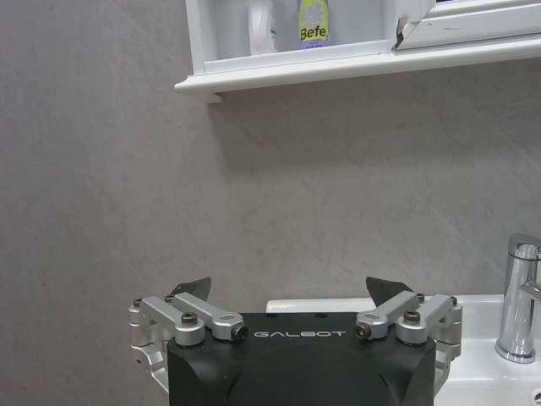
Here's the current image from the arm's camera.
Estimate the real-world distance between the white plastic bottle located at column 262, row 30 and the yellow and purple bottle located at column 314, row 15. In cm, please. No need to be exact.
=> 8cm
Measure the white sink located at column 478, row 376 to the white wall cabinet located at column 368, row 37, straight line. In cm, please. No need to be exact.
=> 54cm
